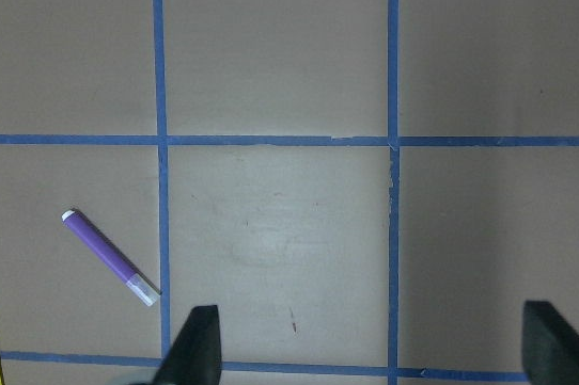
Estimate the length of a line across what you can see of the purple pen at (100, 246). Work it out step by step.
Physical size ≈ 13.4 cm
Endpoints: (66, 212), (155, 301)
Size in the image = √((155 - 66)² + (301 - 212)²) = 126 px
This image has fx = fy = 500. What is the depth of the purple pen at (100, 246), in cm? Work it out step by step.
Depth = focal length × physical size / size in the image = 500 × 13.4 / 126 = 53.2 cm
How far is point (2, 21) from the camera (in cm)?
52.4
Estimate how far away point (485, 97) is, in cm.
49.1
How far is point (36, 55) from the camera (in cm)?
52.3
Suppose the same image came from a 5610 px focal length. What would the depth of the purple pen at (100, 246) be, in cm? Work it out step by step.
Depth = focal length × physical size / size in the image = 5610 × 13.4 / 126 = 596.6 cm
